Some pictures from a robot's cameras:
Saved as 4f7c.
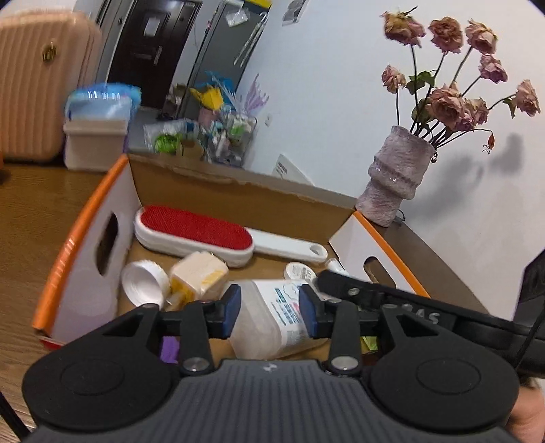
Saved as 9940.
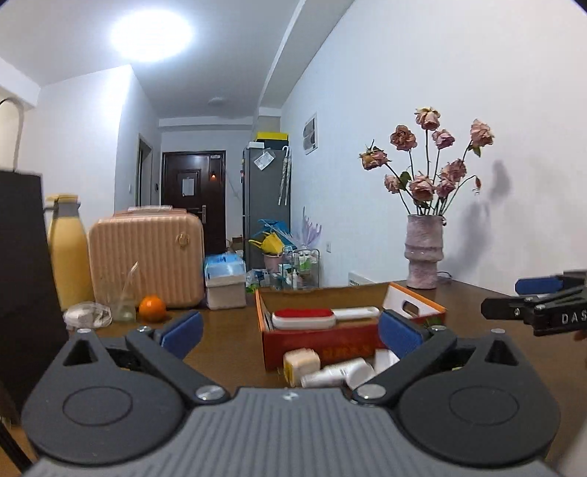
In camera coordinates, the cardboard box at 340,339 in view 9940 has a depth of 39.1 centimetres.
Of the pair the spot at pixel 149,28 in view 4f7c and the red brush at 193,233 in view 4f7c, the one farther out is the spot at pixel 149,28 in view 4f7c.
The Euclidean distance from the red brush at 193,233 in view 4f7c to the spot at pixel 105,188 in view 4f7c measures 10.0 centimetres.
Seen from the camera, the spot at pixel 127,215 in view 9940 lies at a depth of 61.5 centimetres.
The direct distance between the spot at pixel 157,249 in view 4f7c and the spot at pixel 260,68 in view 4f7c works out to 235.6 centimetres.
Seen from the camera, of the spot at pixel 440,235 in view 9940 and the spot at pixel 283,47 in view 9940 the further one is the spot at pixel 283,47 in view 9940.
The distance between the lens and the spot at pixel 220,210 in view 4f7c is 30.9 centimetres.
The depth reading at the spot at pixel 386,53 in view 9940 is 120.5 centimetres.
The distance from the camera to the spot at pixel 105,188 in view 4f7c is 17.7 centimetres.
